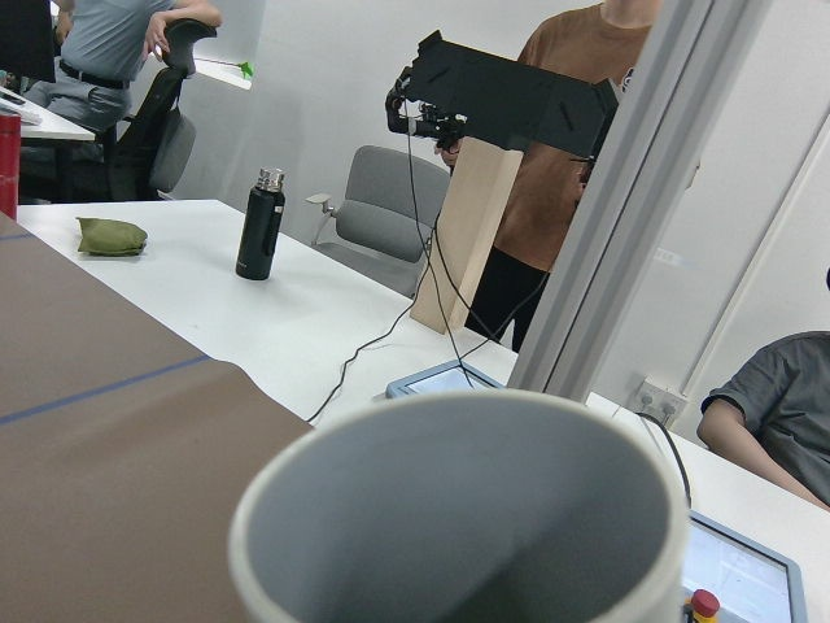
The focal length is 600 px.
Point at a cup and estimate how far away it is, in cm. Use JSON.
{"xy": [488, 505], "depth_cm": 15.7}
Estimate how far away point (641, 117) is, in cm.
40.9
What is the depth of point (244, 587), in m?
0.120
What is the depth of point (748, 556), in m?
0.798
